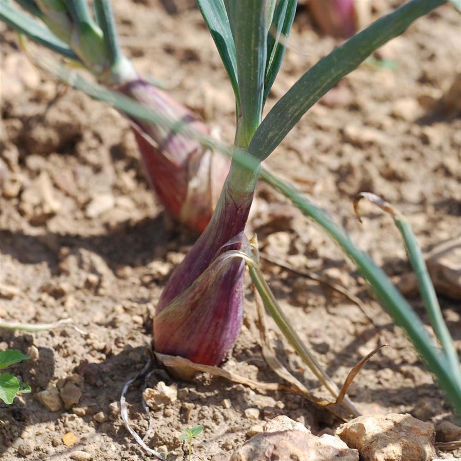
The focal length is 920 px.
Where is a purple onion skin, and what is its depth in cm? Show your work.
Position in the image: (209, 294)
Opposite edges: (185, 357), (235, 192)
Span in the image = √((235 - 185)² + (357 - 192)²) = 172 px
True span ≈ 8.0 cm
Depth = focal length × true span / span in the image = 920 × 8.0 / 172 = 42.8 cm
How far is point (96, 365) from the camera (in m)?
0.452
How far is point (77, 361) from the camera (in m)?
0.452
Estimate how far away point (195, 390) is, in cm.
44.3
